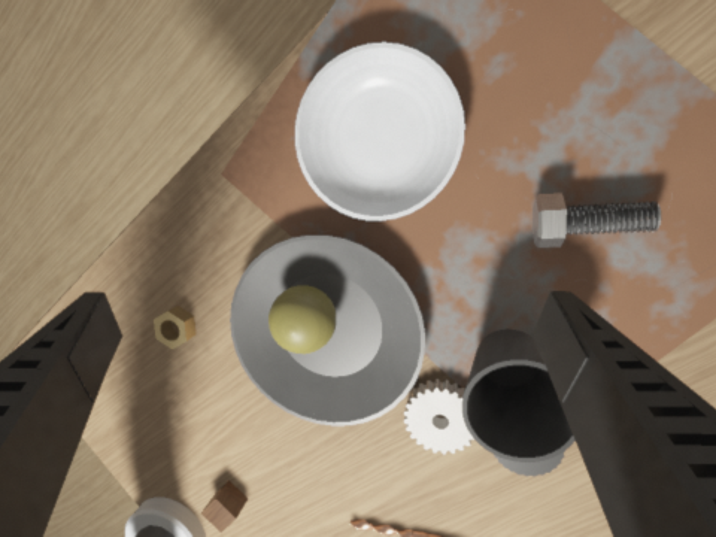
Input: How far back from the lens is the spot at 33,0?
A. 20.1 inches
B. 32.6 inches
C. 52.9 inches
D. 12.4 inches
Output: C
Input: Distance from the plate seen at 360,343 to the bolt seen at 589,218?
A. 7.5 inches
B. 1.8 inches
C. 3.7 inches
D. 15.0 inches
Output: A
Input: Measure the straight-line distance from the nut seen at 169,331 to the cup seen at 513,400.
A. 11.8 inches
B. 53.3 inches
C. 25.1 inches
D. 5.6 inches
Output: A
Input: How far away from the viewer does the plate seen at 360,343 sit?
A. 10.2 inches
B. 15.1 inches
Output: B
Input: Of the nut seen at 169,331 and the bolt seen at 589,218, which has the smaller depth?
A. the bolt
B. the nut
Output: A
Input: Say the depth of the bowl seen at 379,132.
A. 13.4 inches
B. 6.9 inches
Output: A
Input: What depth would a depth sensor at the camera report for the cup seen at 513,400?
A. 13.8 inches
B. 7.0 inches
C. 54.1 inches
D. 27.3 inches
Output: A
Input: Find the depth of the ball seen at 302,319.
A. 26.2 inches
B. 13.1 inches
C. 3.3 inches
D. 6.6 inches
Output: B
